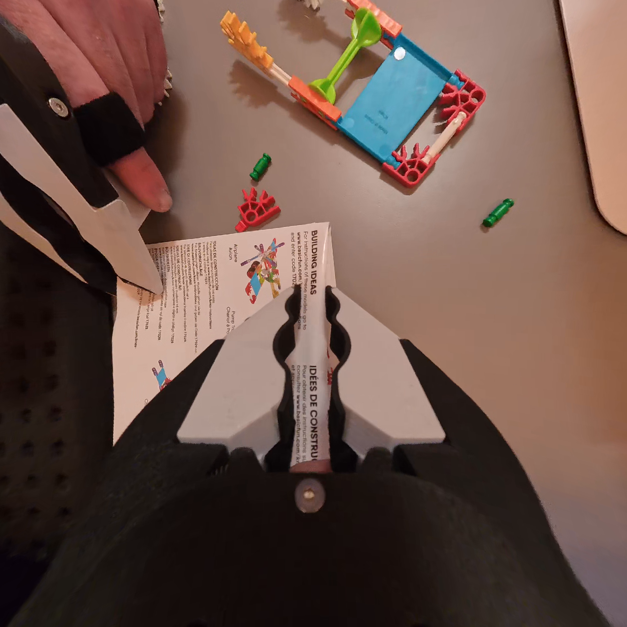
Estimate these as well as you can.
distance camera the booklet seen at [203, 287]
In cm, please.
17.2 centimeters
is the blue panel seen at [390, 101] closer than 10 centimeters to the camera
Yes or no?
no
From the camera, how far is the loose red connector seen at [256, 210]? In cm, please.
17.1 centimeters
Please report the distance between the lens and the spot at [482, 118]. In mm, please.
158 millimeters
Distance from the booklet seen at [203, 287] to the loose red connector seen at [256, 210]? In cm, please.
6.1 centimeters
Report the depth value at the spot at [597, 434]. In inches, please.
5.8 inches
